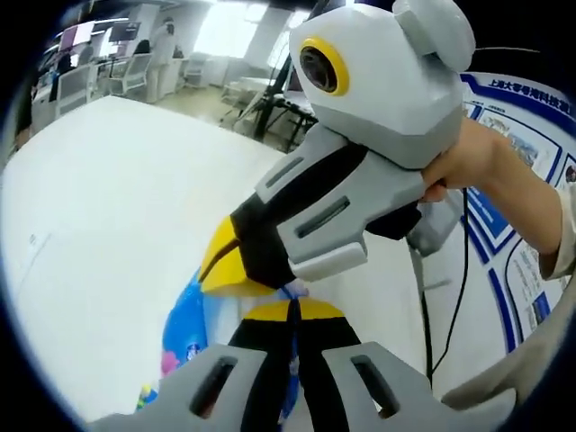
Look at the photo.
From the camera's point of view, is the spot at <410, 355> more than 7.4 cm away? Yes.
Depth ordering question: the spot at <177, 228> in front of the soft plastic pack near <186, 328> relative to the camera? No.
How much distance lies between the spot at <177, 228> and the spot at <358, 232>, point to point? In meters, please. Around 0.206 m.
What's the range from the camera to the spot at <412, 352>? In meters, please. 0.181 m from the camera.
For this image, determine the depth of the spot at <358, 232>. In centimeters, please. Maybe 6.7 cm.
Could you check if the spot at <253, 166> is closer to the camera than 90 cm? Yes.
